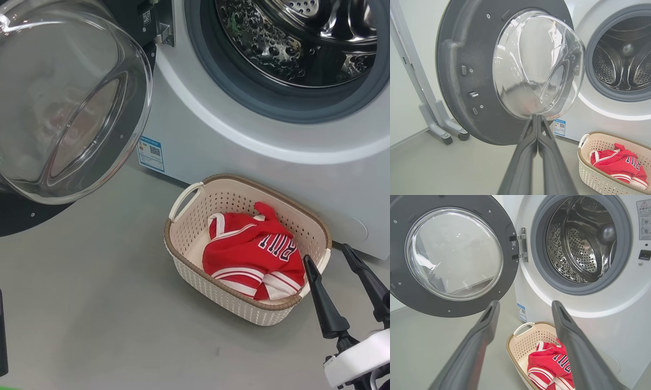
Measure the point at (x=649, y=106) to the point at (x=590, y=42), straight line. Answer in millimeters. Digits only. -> 338
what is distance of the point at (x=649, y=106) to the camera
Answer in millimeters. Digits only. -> 449
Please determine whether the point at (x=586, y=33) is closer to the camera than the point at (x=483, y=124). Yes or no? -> no
